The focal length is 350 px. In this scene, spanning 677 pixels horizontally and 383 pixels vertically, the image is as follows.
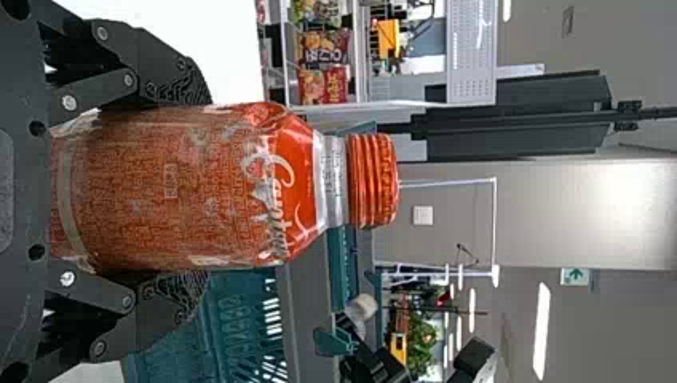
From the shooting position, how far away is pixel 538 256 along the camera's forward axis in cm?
220.9

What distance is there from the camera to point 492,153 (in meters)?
1.531

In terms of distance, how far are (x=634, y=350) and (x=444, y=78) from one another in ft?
8.049

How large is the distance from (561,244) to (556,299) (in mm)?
2159

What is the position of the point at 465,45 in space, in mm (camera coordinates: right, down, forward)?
(512, -585, 1389)

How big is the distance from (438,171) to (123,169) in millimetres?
2219

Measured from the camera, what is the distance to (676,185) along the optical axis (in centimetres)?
196.7

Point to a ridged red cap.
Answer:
(372, 182)

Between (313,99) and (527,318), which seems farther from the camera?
(527,318)

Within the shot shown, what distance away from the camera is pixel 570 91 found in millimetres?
1392

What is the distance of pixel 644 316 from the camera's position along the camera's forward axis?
2.430 metres

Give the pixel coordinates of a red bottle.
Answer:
[192, 187]

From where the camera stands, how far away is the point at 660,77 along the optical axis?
2309 millimetres

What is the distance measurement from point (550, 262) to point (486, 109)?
1341mm

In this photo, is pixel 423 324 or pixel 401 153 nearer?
pixel 401 153

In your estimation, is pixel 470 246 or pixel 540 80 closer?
pixel 540 80

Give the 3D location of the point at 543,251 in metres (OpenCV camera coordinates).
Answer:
(1.311, 0.392, 2.196)

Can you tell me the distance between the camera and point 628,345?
2593mm

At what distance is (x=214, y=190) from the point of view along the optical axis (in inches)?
4.59
